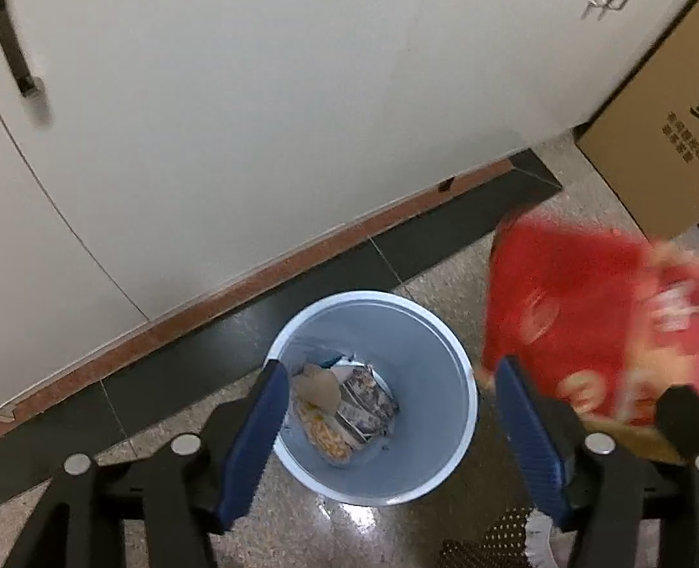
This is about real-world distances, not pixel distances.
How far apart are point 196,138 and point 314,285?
446 millimetres

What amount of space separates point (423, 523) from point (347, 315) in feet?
1.393

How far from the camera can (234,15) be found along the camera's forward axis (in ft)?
0.754

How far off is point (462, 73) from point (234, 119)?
313 mm

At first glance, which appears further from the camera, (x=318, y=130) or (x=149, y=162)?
(x=318, y=130)

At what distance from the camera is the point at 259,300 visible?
2.342 ft

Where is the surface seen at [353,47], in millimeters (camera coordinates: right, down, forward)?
(-1, -221, 327)

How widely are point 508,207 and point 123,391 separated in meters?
0.923

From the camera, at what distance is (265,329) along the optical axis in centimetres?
69.7

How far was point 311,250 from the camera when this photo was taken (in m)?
0.737

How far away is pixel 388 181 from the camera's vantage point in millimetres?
655

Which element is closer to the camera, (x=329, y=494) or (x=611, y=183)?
(x=329, y=494)

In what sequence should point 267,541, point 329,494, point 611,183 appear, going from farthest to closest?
point 611,183 → point 267,541 → point 329,494

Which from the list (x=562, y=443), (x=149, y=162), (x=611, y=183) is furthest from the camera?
(x=611, y=183)

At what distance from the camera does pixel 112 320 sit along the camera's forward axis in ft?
1.674

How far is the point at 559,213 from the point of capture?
0.929 meters

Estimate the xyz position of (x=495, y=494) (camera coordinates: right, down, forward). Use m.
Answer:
(0.268, 0.406, 0.646)

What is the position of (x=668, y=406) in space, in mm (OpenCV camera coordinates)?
(88, 36, 81)

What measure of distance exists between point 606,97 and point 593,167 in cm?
23.4

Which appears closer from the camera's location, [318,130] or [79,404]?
[318,130]

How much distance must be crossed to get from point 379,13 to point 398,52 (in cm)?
7.0

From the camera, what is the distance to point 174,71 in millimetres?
246

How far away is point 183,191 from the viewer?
0.381 meters
